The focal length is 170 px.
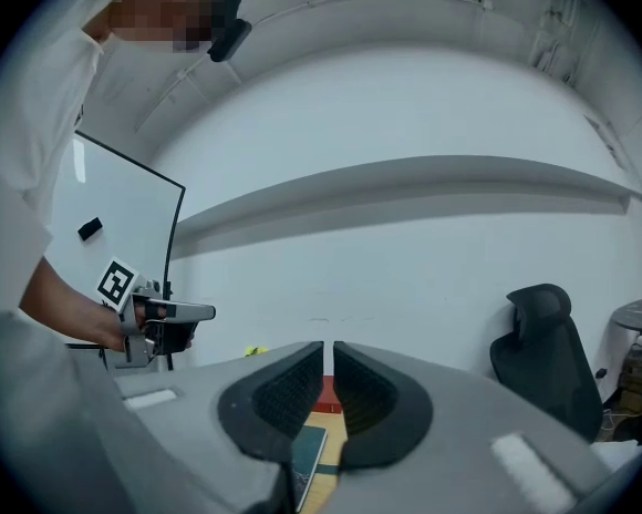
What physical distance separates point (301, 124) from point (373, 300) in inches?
32.58

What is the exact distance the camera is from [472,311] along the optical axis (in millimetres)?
442

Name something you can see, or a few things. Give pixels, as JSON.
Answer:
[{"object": "notebook", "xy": [306, 452]}]

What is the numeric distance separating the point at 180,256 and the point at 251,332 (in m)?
0.77

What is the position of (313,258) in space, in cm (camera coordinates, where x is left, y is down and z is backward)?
(2.8, 0.6, -65.5)

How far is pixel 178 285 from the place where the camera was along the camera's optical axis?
897 millimetres

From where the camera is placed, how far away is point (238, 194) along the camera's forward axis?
2.141 ft

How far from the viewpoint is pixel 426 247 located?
1.766 ft

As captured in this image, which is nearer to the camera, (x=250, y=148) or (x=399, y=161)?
(x=399, y=161)

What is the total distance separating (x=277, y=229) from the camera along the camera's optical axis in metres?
0.74

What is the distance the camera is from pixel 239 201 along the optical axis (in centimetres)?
67.0

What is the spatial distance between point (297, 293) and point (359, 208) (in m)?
0.41

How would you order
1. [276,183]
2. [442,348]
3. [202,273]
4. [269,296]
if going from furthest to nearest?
[202,273], [269,296], [276,183], [442,348]

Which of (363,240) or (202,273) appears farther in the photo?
(202,273)

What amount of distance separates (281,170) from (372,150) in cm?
34.9

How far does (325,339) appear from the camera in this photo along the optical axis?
0.57m

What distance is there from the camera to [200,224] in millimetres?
837

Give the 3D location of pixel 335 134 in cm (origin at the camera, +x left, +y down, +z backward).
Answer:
(-5.7, -49.0, -58.7)
